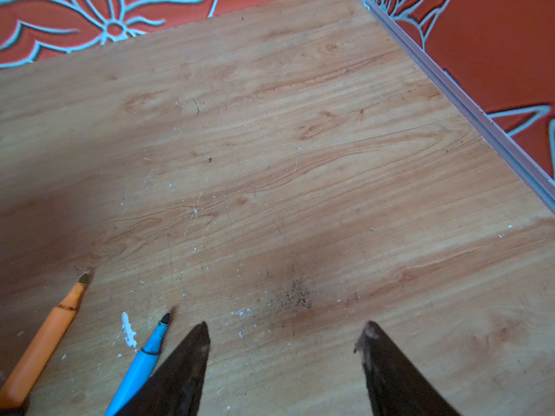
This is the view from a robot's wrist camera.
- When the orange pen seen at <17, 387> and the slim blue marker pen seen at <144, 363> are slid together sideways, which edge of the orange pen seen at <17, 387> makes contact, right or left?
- Right.
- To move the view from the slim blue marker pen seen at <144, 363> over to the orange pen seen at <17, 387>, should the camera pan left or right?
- Left.
